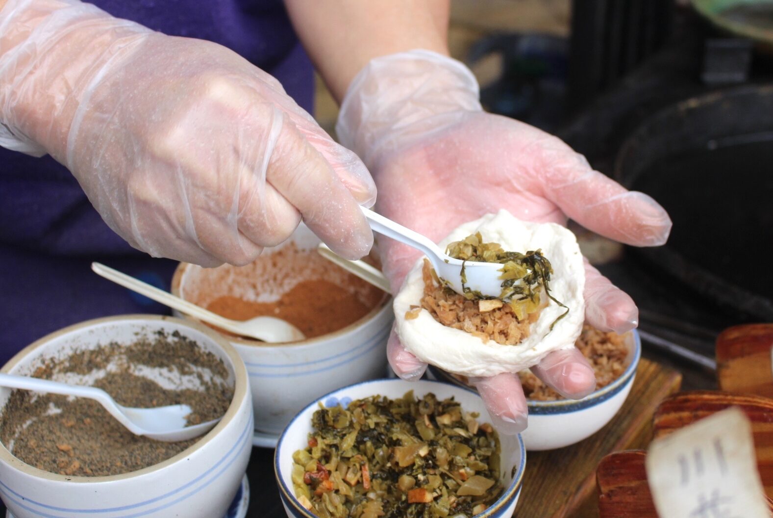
Q1. Of the two, the bowl of brown powder at (305, 306) and the white ceramic bowl at (303, 358), which is closest to the camera? Answer in JSON.
A1. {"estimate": "white ceramic bowl"}

Q2. width of the soft white dough at (491, 352) (millimeters)? No need to be exact. Answer in JSON.
A2. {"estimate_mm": 95}

Q3. 290 millimetres of clearance, enough for the transparent plastic glove at (478, 180)? Answer in JSON.
A3. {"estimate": true}

Q4. Who's farther from the camera here, the soft white dough at (491, 352) or the transparent plastic glove at (478, 180)? Answer in JSON.
A4. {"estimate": "transparent plastic glove"}

Q5. To pick up the white ceramic bowl at (303, 358), how wide is it across (millimeters)? No need to be exact. Answer in JSON.
A5. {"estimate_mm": 109}

Q6. What's the bowl of brown powder at (305, 306)'s width (millimeters)? No need to be exact. Answer in JSON.
A6. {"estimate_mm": 124}

